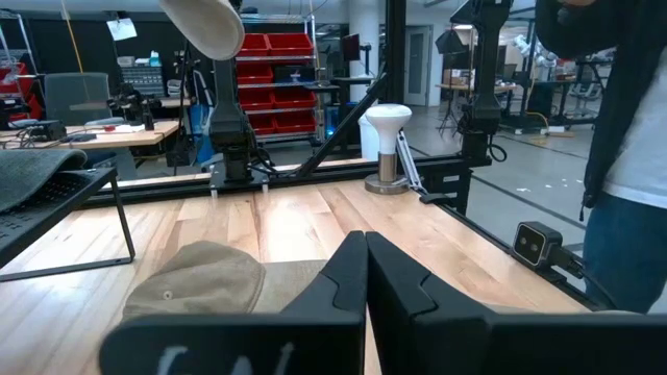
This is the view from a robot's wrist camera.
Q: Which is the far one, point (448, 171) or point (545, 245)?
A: point (448, 171)
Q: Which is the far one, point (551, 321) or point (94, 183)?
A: point (94, 183)
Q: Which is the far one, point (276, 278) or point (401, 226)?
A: point (401, 226)
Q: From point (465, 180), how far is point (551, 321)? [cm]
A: 89.6
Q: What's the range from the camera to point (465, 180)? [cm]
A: 87.4
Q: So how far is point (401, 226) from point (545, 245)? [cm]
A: 21.4
